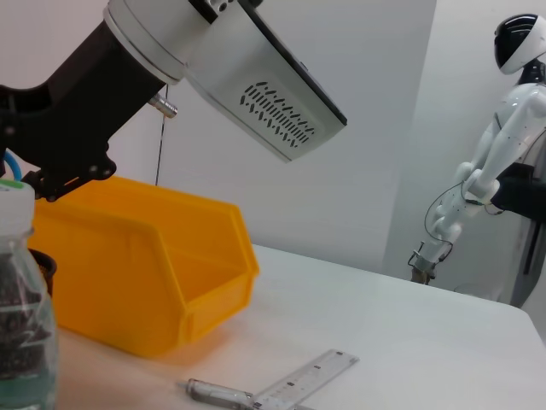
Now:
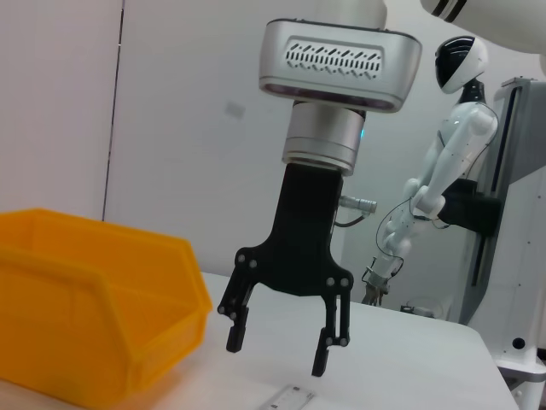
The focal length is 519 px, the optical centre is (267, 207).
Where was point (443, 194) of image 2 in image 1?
[497, 178]
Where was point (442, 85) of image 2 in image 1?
[500, 66]
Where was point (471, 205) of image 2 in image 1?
[527, 191]
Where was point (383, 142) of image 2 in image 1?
[436, 124]
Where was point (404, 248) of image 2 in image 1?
[454, 232]
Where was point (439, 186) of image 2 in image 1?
[494, 170]
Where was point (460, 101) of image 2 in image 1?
[519, 82]
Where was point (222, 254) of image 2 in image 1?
[269, 227]
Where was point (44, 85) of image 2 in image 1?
hidden
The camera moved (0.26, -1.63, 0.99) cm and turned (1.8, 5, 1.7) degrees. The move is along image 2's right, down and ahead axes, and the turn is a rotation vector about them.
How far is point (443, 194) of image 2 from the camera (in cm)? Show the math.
Match in image 1: (497, 178)
Lens distortion: small
With the camera's turn undone = (497, 178) rotated by (-1.8, -5, -1.7) degrees = (444, 189)
Disparity in y = 189 - 194 = -5 px, too small to triangulate
Depth ~ 191.8 cm
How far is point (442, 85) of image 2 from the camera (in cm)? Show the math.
Match in image 1: (500, 66)
Lens distortion: small
With the camera's turn undone = (500, 66) rotated by (-1.8, -5, -1.7) degrees = (442, 82)
Disparity in y = 82 - 85 = -3 px, too small to triangulate
Depth ~ 195.7 cm
